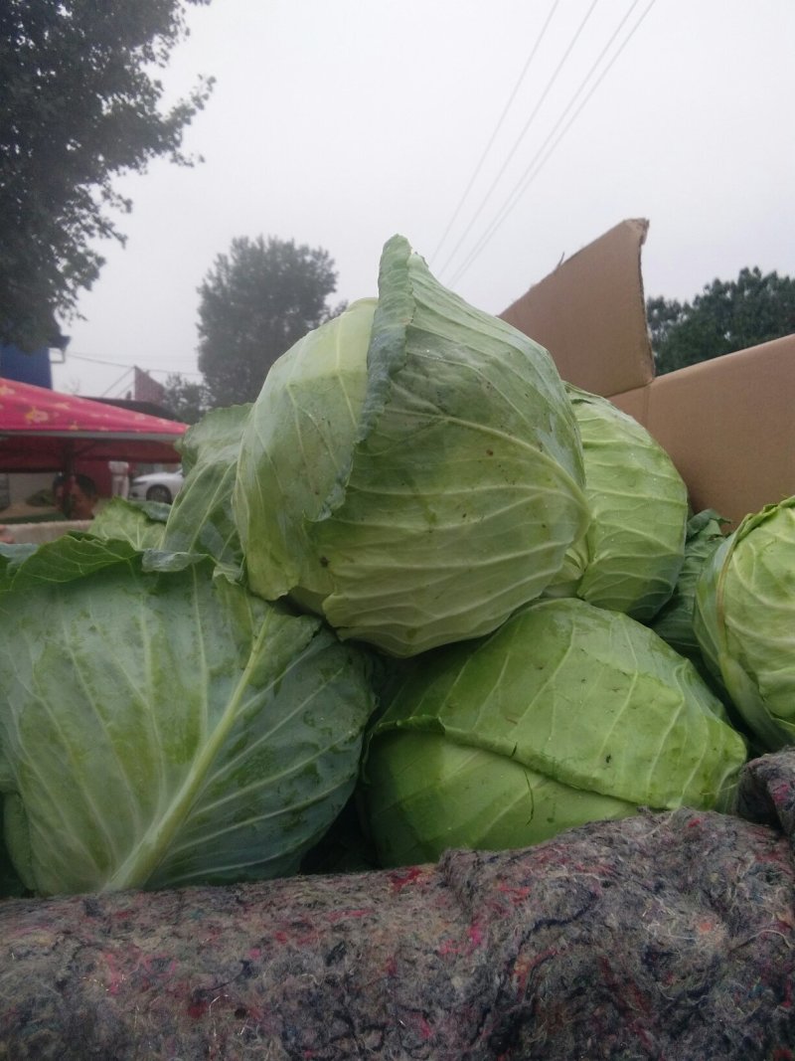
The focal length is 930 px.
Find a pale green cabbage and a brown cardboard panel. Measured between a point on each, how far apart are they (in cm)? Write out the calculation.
Pale green cabbage: at (409, 469), depth ≈ 49.1 cm
Brown cardboard panel: at (593, 313), depth ≈ 89.3 cm
Offset in the image plane ≈ 25.5 cm
Depth offset = 89.3 − 49.1 = 40.2 cm
Total distance = √(offset in the image plane² + depth offset²) = √(25.5² + 40.2²) = 47.6 cm
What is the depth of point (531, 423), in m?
0.52
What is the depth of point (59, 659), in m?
0.49
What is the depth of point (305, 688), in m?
0.51
